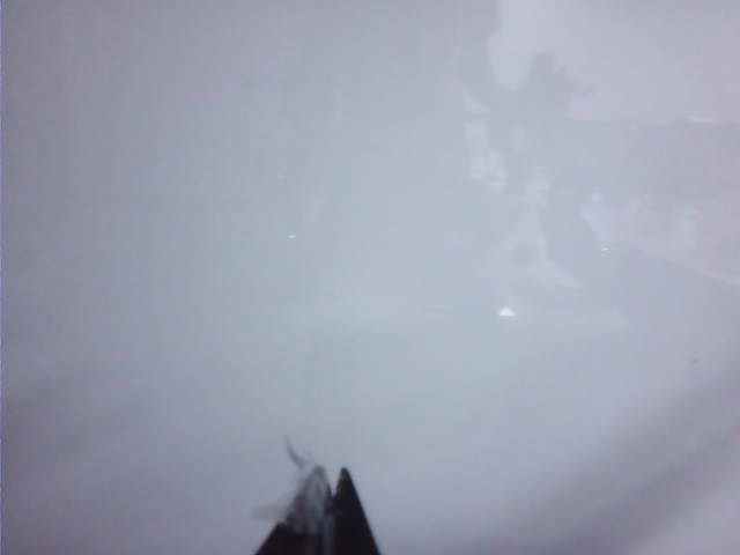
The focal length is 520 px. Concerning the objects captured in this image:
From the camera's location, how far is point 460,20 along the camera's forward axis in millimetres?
400

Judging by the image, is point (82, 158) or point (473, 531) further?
point (473, 531)

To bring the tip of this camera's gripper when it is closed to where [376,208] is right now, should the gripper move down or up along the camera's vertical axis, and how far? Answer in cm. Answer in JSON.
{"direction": "up", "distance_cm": 9.3}

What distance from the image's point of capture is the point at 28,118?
1.273ft

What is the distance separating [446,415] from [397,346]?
0.261 feet

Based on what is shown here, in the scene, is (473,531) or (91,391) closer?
(91,391)

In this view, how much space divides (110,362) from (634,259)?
43.0 centimetres

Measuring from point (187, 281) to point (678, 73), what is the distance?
0.413 metres

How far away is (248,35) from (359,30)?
3.26 inches

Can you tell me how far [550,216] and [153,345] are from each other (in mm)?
330

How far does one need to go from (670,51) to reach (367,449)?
40.6 centimetres

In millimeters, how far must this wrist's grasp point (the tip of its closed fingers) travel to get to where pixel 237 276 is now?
327

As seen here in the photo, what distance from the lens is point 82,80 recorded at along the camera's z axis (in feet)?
1.280

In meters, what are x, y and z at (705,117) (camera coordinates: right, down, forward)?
(0.258, -0.128, 0.417)

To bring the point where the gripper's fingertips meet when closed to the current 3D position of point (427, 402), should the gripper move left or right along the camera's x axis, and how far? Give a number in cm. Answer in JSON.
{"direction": "right", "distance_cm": 5.0}

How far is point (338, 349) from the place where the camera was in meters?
0.432

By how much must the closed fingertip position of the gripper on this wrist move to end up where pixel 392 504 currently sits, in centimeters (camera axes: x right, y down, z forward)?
(2.1, 16.2, 37.0)

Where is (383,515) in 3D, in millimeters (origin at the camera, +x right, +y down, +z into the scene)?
(3, 209, 465)

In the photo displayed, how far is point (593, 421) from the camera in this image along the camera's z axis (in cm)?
46.9

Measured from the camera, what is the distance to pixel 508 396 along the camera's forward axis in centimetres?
46.0

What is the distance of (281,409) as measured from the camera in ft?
1.449

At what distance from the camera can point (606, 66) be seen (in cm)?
40.8

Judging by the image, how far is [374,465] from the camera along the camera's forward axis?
0.459 meters

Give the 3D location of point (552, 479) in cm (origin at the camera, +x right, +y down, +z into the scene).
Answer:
(15.4, 17.9, 47.2)

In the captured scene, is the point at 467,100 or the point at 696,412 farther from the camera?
the point at 696,412
